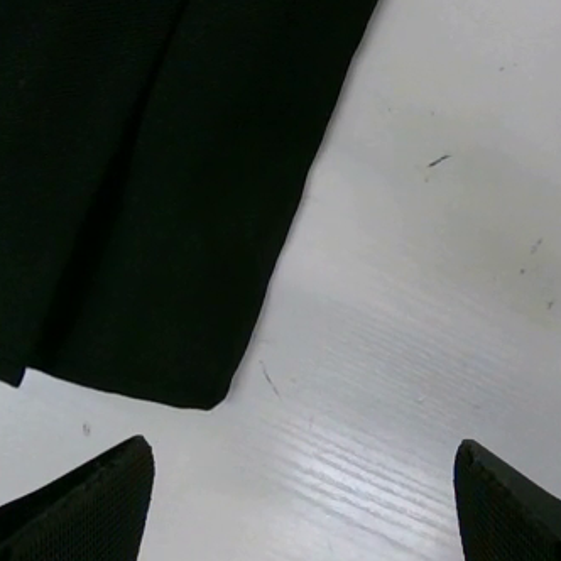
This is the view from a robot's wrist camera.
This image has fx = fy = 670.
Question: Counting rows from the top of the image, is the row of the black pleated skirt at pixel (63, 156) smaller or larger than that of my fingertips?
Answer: Smaller

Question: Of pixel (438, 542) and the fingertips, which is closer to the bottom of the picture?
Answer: Pixel (438, 542)

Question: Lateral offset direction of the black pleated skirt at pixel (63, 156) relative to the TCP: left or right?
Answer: Left

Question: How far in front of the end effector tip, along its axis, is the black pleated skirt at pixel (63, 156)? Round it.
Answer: 9 centimeters

